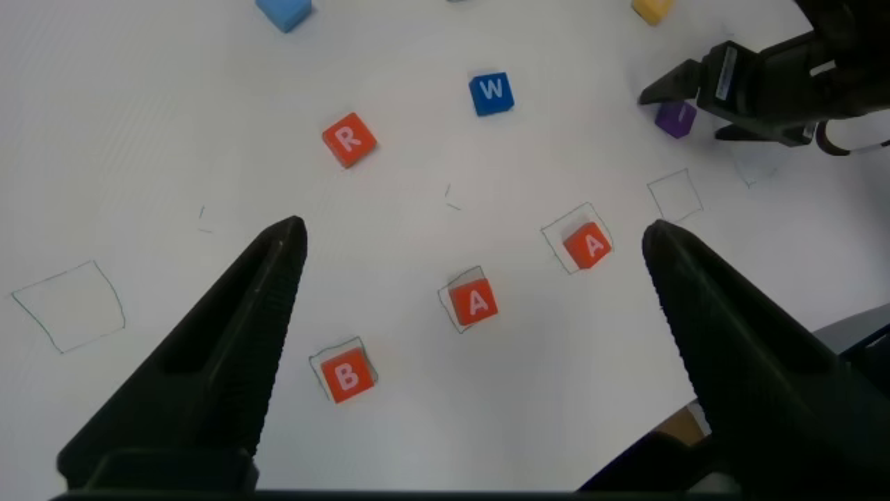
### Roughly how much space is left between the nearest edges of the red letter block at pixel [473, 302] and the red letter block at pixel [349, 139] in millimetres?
121

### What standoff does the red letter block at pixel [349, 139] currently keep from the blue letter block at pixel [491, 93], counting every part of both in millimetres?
92

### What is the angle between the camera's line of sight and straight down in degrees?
17

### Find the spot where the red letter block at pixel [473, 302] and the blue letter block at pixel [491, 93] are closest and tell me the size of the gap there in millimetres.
138

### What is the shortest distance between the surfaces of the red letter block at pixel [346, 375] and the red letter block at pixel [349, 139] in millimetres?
134

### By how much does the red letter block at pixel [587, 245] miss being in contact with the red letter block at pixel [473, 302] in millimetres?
82

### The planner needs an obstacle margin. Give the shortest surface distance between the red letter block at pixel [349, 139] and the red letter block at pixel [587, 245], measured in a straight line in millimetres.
180

